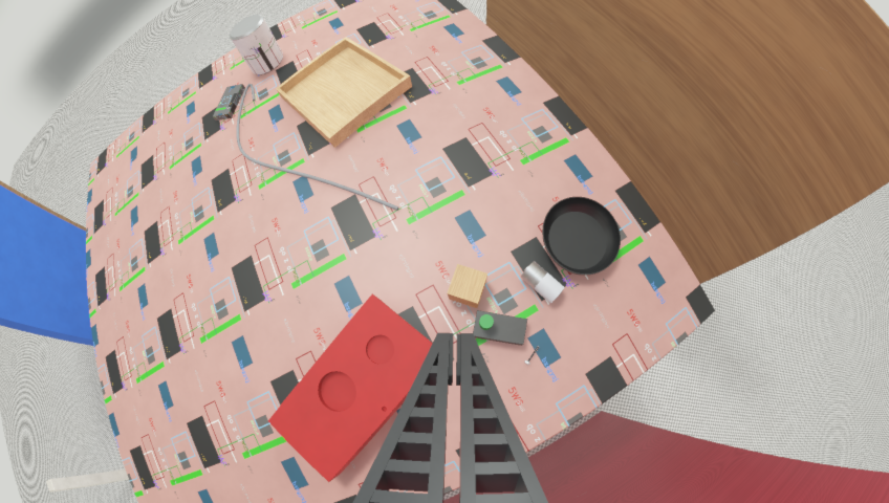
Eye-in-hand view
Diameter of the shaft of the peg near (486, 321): 0.6 inches
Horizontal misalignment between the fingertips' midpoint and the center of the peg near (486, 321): 1.8 inches
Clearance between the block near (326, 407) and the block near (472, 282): 2.1 inches
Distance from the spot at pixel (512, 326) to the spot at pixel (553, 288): 2.6 inches
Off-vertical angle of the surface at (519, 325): 90 deg
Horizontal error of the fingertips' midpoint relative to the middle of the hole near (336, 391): 6.0 inches
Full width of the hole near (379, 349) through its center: 1.3 inches
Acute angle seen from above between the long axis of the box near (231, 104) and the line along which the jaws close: 87 deg
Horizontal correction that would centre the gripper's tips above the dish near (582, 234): 8.2 inches
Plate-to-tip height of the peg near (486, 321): 0.8 inches
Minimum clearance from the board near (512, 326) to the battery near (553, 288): 1.3 inches
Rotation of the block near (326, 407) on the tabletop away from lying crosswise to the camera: 51 deg
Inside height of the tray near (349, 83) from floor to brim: 0.8 inches
